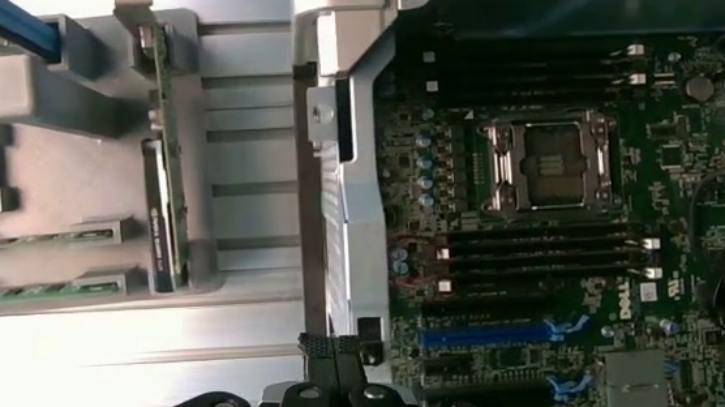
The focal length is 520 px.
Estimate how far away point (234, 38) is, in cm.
38.3
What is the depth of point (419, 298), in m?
0.361
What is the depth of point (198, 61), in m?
0.380
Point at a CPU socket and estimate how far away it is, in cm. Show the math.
Pixel: (549, 159)
Endpoints: (492, 167), (608, 160)
Size in the image = sqrt((608 - 492)**2 + (167 - 160)**2) = 116 px
Physical size ~ 8.5 cm
Depth = focal length * physical size / size in the image = 520 * 8.5 / 116 = 38.1 cm
